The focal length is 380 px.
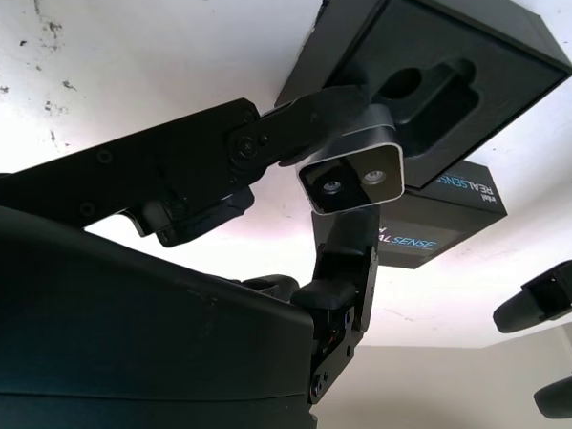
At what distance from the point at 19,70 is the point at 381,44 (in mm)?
161

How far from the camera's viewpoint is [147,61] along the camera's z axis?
0.558ft

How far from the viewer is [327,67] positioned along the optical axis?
14.1 cm

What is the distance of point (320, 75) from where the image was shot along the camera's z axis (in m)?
0.15

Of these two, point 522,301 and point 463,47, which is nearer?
point 463,47

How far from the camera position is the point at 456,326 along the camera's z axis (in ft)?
2.23

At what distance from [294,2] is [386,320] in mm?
555

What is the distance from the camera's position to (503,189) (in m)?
0.28

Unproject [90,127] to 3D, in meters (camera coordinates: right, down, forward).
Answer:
(-0.107, -0.047, 0.204)

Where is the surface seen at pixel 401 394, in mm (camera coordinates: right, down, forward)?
(343, 533, 1104)

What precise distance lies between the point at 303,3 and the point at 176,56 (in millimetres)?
61

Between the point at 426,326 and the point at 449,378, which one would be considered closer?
the point at 426,326

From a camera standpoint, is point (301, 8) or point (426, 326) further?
point (426, 326)

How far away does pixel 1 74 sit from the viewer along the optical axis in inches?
6.78

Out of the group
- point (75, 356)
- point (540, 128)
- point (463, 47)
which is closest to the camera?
point (75, 356)

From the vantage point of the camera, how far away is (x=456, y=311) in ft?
1.92

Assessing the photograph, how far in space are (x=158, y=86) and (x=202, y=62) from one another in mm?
27

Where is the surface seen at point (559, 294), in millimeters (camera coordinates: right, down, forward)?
(160, 47, 218)

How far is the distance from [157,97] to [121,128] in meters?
0.03

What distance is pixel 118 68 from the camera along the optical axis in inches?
6.79

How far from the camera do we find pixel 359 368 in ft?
3.64

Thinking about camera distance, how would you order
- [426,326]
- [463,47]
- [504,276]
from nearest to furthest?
[463,47] < [504,276] < [426,326]

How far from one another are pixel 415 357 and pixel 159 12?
1.19 meters
